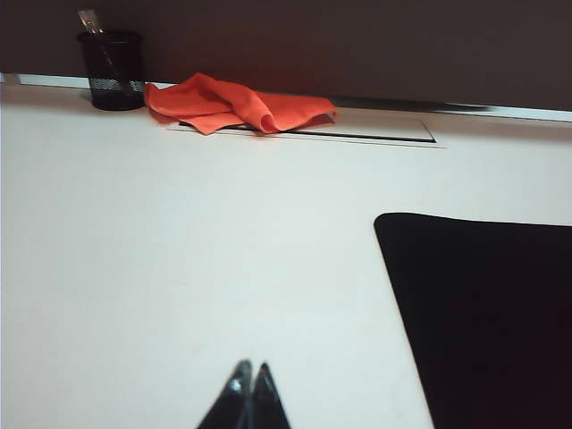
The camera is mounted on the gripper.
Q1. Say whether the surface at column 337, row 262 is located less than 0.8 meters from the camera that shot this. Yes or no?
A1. yes

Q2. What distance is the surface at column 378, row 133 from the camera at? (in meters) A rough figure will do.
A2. It's 0.61 meters away.

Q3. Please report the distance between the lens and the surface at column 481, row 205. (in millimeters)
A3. Its depth is about 451 millimeters.

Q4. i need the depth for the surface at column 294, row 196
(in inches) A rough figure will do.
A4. Roughly 17 inches.

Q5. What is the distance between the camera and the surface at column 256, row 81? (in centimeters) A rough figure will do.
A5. Roughly 68 centimeters.

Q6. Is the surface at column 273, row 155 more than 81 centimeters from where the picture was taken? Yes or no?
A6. no

